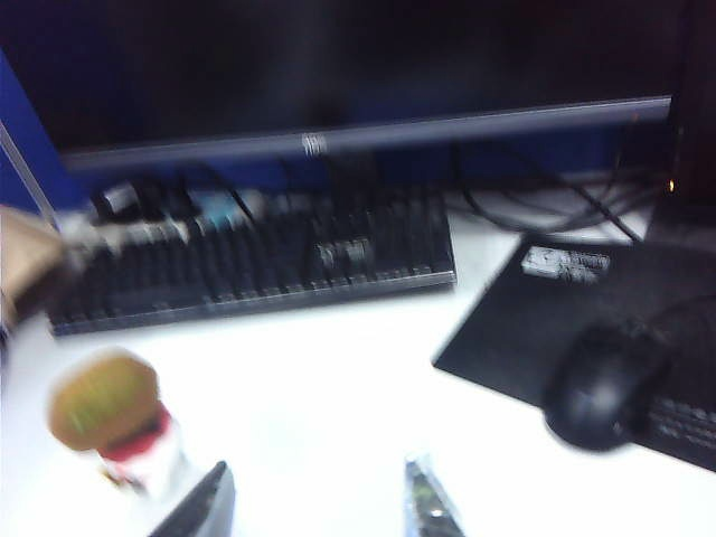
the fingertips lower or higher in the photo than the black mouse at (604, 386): lower
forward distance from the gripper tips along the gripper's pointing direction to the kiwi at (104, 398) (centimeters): 17
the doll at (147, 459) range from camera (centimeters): 35
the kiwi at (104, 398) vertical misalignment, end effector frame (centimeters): 16 down
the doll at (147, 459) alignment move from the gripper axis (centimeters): 14 left, then 22 down
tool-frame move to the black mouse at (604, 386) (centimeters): 16 right, then 16 down, then 19 forward
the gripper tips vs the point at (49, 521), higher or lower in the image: higher
